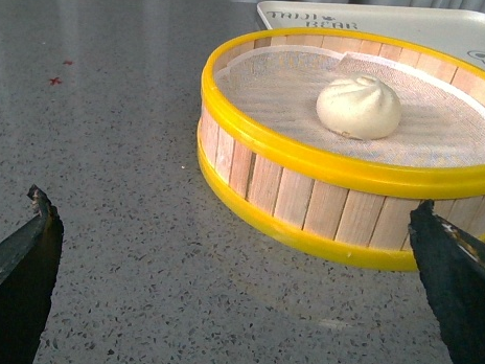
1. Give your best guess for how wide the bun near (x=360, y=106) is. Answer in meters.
Approx. 0.058 m
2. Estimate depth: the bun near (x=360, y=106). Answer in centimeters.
Approx. 28.5 cm
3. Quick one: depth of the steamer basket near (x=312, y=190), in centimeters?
Approx. 22.1 cm
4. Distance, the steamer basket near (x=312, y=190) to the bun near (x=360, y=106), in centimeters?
Approx. 9.6 cm
